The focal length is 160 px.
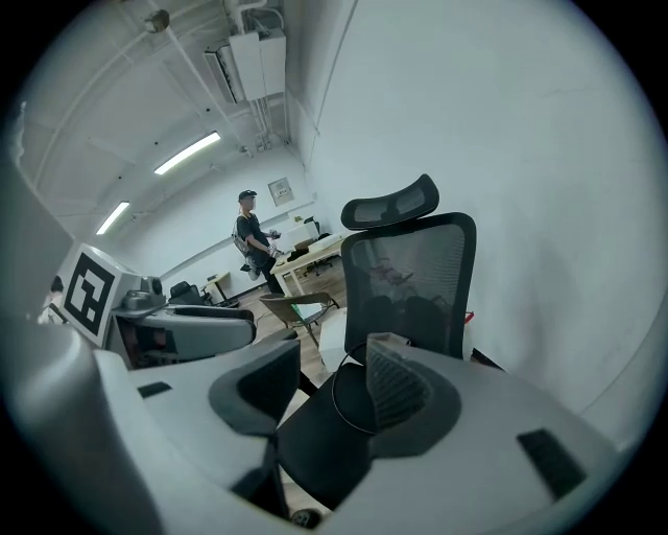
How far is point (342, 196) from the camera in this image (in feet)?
5.990

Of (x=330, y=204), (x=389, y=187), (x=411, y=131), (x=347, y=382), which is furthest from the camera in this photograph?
(x=330, y=204)

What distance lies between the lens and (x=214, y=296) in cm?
316.4

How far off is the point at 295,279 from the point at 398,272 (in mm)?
1898

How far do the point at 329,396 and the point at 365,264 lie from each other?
1.699 ft

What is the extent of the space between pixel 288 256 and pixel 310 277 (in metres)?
1.477

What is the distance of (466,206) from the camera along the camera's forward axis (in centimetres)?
51.9

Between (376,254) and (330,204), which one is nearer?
(376,254)

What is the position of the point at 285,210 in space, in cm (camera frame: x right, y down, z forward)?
(-106.3, -118.9, 325.5)

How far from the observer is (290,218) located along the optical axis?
10.898 ft

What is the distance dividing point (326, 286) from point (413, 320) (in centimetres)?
197.5

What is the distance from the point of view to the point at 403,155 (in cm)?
70.5

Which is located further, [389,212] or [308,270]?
[308,270]

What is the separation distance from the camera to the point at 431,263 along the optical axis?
1.539ft

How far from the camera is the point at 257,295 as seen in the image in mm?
3223

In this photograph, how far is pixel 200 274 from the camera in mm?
3034

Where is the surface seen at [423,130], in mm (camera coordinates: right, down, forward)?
(396, -599, 513)
